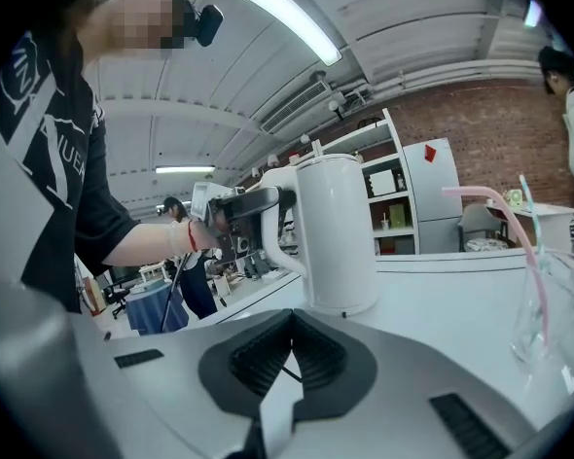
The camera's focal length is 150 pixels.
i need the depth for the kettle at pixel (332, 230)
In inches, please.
8.4 in
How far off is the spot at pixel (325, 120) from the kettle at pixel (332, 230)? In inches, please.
106.0 in
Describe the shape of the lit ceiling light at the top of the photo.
It is a long, straight, narrow strip.
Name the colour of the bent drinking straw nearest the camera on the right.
Pink
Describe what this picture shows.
A wide-angle view from a gripper shows a white kettle on a white table, with a person holding a device beside its handle, a clear glass with straws to the right, and a busy workspace with shelves and a brick wall behind.
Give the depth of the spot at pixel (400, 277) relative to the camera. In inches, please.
10.1 in
